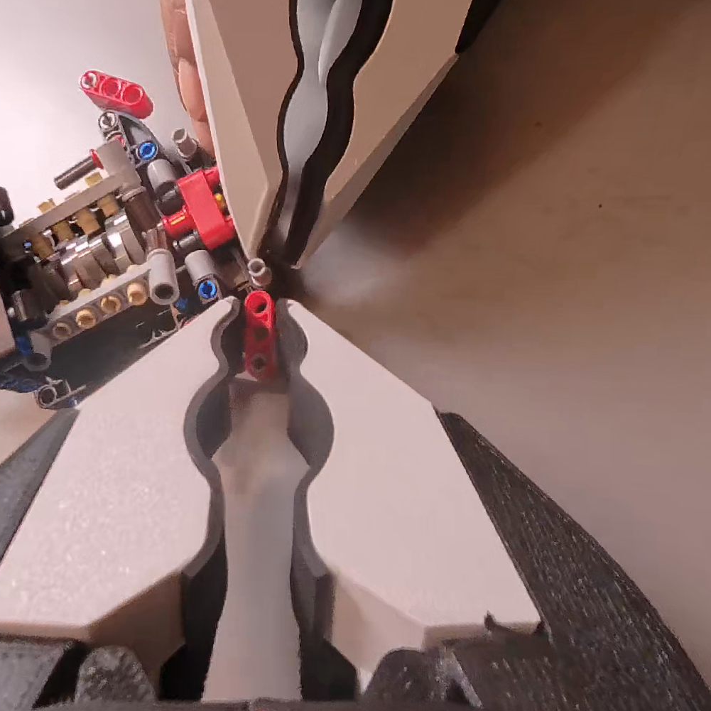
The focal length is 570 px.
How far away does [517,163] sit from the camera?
178 millimetres

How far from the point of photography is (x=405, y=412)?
0.099 metres

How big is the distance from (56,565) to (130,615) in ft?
0.040

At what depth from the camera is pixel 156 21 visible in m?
0.206

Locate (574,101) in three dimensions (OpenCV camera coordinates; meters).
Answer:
(0.061, -0.074, 0.181)

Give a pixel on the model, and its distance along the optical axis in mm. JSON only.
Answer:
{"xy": [61, 261], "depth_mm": 153}

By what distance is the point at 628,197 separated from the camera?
173 millimetres

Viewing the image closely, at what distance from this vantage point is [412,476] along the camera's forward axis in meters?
0.086

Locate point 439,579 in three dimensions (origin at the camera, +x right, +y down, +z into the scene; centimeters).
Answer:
(0.9, 2.7, 7.2)

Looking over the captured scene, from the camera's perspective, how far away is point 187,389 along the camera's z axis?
0.318 feet

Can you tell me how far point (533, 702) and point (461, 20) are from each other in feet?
0.440

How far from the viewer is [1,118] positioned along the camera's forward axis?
20.3cm

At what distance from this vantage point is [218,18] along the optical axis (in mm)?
116
